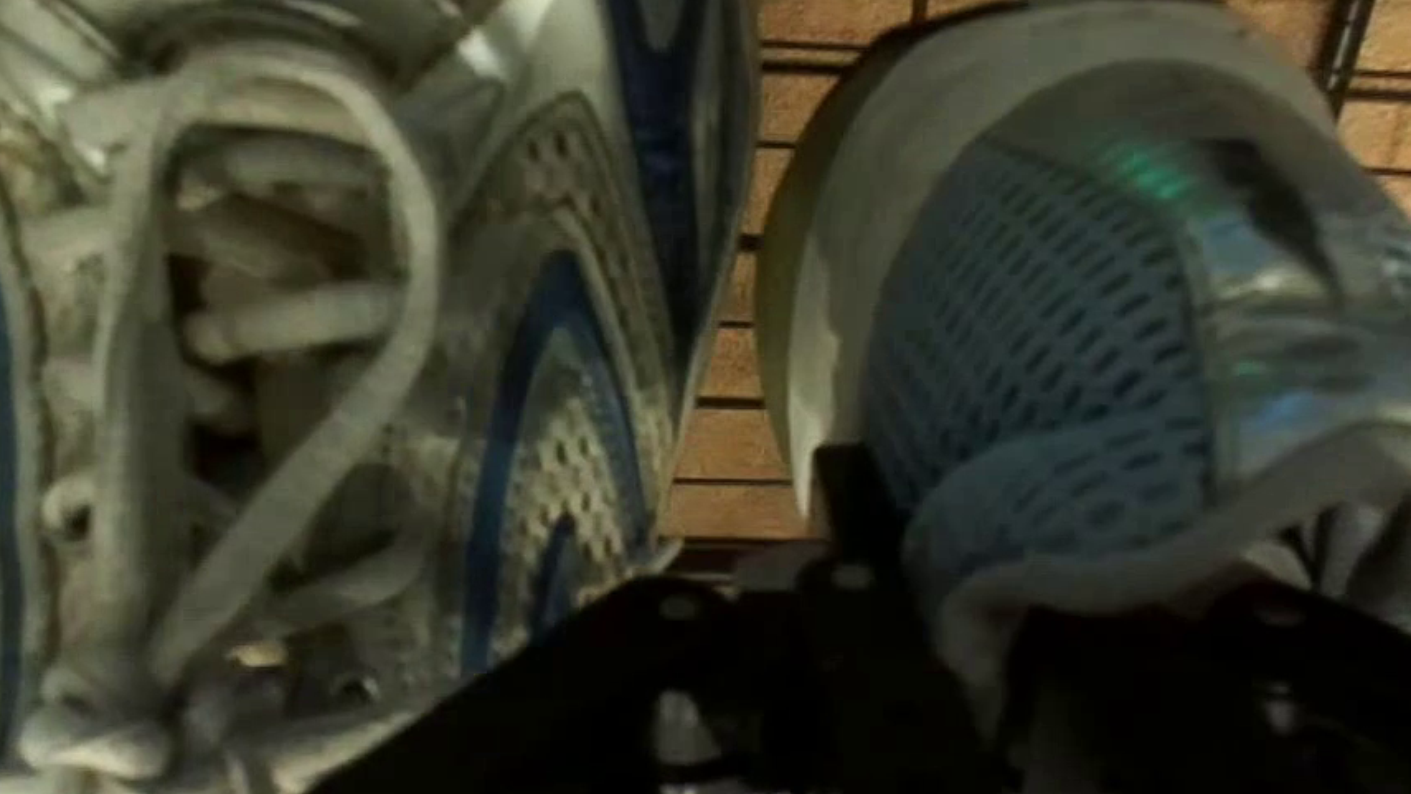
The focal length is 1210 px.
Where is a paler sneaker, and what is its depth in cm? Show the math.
Position in the image: (1109, 302)
Opposite edges: (910, 571), (1389, 198)
Apparent size = √((1389 - 910)² + (571 - 198)²) = 607 px
Real size ≈ 6.4 cm
Distance = focal length · real size / apparent size = 1210 · 6.4 / 607 = 12.8 cm
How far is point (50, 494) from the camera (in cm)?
13.1
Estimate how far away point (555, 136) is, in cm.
14.6
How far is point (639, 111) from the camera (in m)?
0.15
